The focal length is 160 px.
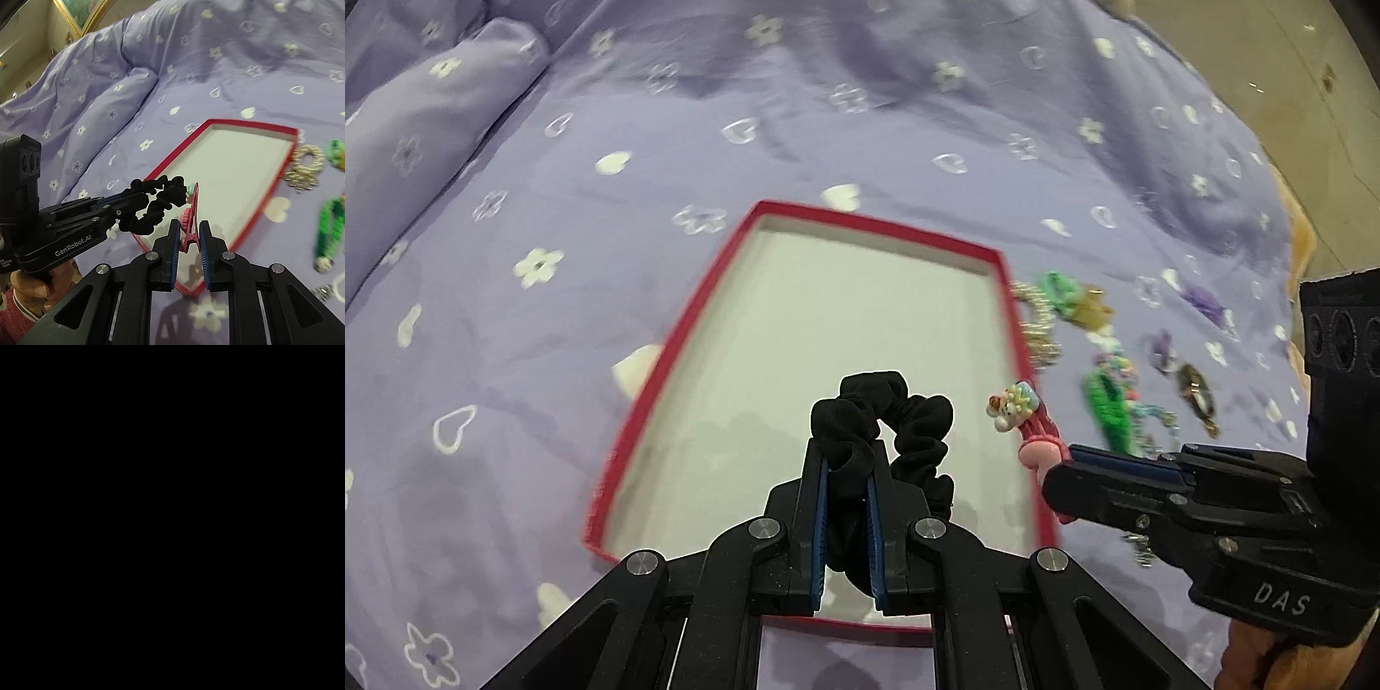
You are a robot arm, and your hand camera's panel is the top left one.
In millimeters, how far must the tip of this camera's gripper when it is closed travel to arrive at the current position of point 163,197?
53

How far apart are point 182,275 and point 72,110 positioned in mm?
804

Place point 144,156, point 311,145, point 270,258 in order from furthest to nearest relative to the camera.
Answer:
point 144,156 > point 311,145 > point 270,258

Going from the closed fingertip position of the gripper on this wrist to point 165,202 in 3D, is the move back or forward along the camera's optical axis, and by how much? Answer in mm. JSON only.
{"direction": "forward", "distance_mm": 44}

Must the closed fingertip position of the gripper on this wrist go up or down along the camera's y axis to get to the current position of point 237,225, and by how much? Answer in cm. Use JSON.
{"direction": "down", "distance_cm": 2.2}

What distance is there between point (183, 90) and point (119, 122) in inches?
11.40

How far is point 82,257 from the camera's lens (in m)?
0.305

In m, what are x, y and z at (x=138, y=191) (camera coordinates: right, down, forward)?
(-0.037, 0.021, 0.178)

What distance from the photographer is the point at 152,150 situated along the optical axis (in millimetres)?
426

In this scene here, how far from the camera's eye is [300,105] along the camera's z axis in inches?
9.64

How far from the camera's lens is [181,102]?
1.682 feet

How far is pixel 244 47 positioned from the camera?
0.341 meters

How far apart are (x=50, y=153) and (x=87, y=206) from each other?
0.597m

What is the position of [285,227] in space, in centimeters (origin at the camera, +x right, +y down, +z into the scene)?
(13.1, 6.3, 14.9)

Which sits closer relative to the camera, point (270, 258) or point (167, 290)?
point (167, 290)

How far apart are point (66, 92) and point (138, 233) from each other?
31.79 inches

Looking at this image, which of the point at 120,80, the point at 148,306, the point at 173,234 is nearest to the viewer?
the point at 148,306

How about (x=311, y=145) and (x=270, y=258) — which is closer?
(x=270, y=258)

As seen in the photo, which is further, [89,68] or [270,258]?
[89,68]

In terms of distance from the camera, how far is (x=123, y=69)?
75.9cm

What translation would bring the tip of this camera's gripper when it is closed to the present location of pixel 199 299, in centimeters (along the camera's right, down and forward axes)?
(1.3, 9.4, 1.1)

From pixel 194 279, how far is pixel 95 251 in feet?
0.753

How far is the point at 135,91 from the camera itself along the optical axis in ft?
2.114

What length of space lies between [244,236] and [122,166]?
0.379m

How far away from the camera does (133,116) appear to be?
0.679 m

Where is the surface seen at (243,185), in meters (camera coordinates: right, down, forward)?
(0.104, 0.019, 0.225)

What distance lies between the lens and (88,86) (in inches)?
26.41
